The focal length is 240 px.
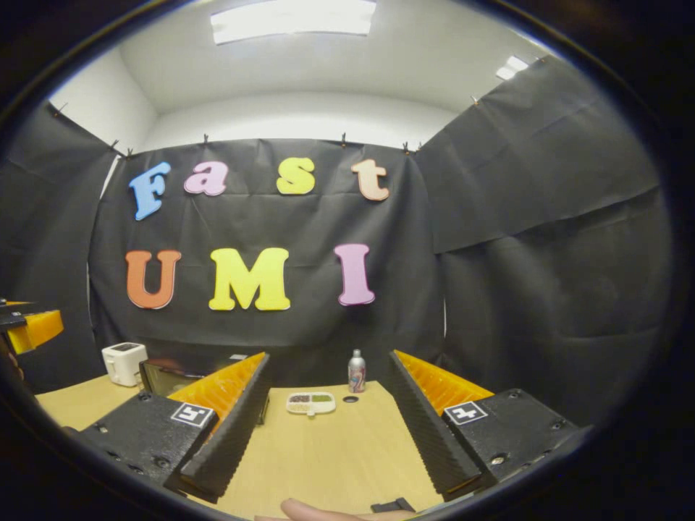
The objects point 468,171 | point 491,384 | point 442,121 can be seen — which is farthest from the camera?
point 442,121

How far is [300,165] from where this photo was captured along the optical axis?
112.3cm

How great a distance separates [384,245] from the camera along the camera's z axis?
113.9 centimetres

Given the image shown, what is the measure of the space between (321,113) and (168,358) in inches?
73.03

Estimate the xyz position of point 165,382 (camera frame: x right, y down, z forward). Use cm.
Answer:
(-56.8, 44.6, 47.3)

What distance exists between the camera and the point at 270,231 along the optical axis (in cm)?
101.7

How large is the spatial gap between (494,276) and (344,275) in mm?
661

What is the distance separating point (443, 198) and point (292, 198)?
0.78 m

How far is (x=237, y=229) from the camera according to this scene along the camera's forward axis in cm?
97.4

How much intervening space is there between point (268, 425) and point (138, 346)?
2.577ft

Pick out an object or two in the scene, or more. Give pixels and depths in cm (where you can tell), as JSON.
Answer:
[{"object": "oven", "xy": [171, 375]}, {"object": "white dish", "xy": [310, 402], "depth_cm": 63.2}, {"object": "bottle", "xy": [356, 370], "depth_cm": 75.5}, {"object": "toaster", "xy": [123, 362]}, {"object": "small dark disc", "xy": [350, 398], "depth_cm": 69.7}]

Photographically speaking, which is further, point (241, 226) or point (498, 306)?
point (241, 226)

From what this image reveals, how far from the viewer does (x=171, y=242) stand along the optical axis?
86.4 centimetres

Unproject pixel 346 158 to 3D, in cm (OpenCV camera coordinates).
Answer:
(0.6, -64.6, 120.5)

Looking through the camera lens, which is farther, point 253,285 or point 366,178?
point 366,178

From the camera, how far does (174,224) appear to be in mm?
879

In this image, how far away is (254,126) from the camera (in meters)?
1.14

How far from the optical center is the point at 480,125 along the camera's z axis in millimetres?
783
